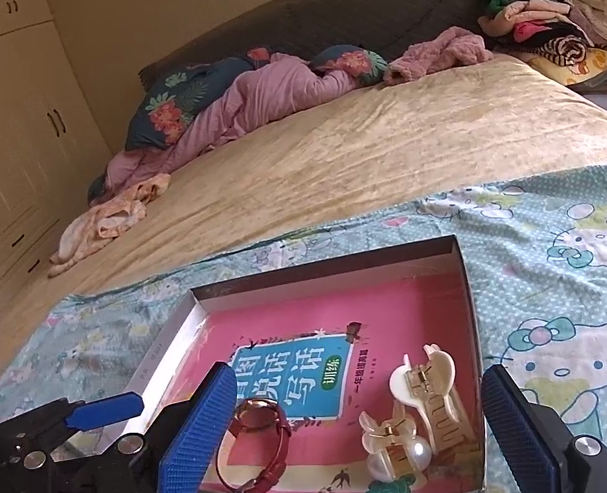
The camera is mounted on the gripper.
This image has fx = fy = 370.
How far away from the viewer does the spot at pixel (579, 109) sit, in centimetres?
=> Roughly 53.0cm from the viewpoint.
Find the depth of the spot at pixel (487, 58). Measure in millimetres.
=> Roughly 1137mm.
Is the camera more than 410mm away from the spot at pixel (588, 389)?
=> no
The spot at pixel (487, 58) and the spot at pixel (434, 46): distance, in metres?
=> Estimated: 0.216m.
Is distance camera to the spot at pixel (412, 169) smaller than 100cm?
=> yes
